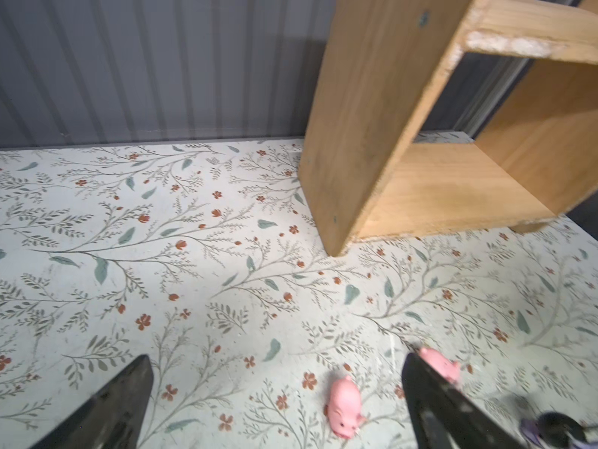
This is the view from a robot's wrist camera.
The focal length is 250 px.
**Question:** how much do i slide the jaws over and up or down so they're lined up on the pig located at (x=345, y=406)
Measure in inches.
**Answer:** right 2.7 / down 6.7

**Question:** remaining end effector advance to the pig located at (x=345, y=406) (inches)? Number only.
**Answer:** 3.3

